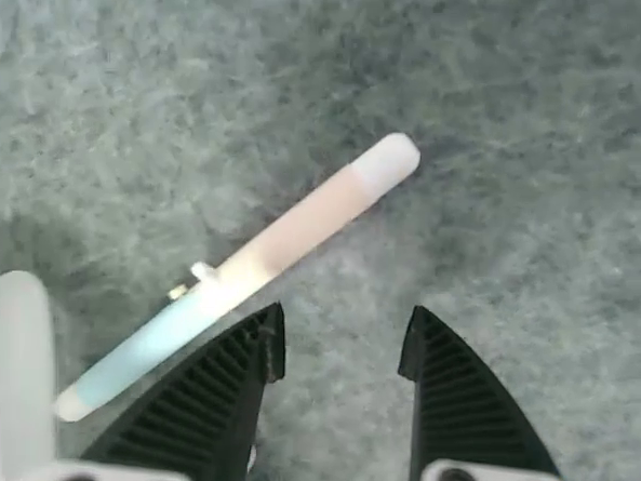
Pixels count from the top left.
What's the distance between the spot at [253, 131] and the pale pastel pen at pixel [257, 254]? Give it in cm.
About 3.4 centimetres.
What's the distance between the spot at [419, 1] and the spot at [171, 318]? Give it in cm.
About 10.8 centimetres.
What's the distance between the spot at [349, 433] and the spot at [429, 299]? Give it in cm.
About 4.9 centimetres.
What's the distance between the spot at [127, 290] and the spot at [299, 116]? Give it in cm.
About 7.8 centimetres.
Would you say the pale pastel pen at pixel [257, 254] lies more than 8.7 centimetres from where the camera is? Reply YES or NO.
YES.
